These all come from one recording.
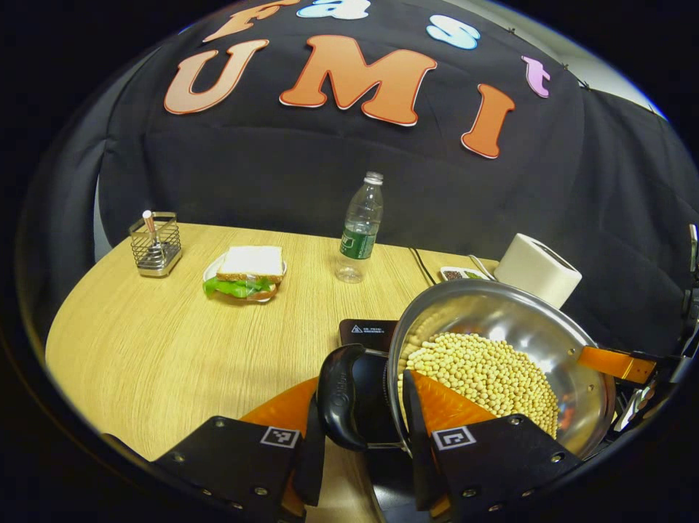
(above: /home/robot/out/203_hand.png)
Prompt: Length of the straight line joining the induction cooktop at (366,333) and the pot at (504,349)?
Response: 174 mm

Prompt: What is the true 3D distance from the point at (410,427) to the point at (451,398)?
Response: 31 mm

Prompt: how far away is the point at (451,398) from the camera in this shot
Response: 94 mm

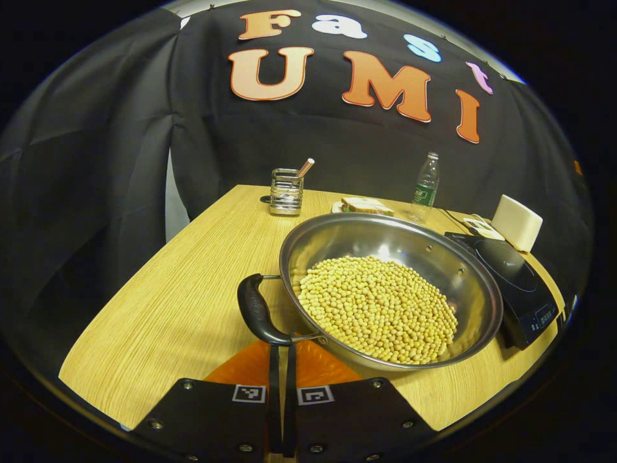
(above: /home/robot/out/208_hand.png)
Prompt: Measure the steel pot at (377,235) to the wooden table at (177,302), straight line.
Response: 320 mm

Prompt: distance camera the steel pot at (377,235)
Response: 336 mm

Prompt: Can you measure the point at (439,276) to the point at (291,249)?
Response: 243 mm

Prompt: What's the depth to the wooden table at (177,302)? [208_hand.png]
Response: 199 mm

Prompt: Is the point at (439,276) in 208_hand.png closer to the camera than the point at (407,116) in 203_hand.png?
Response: Yes

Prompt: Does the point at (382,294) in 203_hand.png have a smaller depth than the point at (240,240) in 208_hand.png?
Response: No

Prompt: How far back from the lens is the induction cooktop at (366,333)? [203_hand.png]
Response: 265 mm

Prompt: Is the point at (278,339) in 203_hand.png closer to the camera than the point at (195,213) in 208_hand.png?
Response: Yes

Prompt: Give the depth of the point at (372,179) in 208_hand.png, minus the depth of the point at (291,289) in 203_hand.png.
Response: 327 mm

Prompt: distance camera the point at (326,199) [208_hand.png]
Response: 627 mm

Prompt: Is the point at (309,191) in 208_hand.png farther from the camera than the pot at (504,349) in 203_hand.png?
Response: Yes

